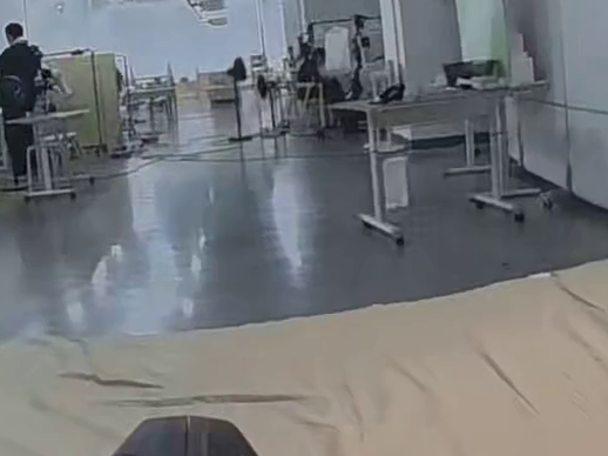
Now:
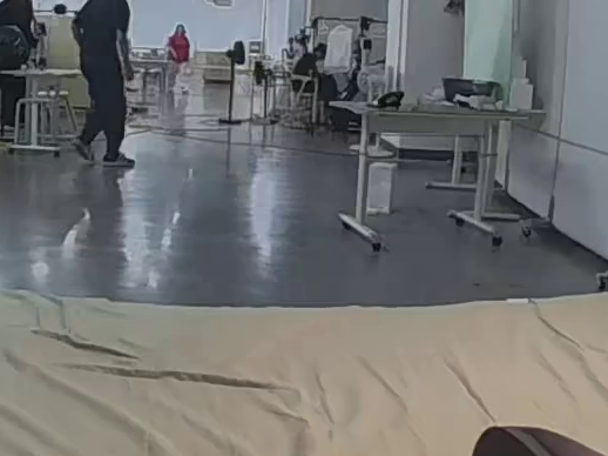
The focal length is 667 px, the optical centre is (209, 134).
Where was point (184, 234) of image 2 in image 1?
[212, 256]
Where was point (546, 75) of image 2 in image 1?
[544, 45]
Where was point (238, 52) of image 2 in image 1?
[239, 68]
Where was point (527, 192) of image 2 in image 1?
[543, 164]
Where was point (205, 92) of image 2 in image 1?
[213, 113]
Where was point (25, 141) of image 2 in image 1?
[39, 187]
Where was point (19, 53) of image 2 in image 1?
[22, 101]
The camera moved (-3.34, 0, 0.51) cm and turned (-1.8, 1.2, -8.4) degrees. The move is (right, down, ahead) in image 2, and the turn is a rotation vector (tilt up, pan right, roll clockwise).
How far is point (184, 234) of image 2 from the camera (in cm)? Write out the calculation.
In image 1: (212, 256)
Lens distortion: small
Corrected for the turn = (212, 256) rotated by (1.8, -1.2, 8.4) degrees = (182, 233)
Disparity in x = 182 - 184 = -2 px, too small to triangulate
Depth by eye: about 361.4 cm
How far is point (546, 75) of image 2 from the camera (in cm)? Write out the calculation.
In image 1: (544, 45)
Lens distortion: too large to triangulate
Depth by eye: about 387.9 cm
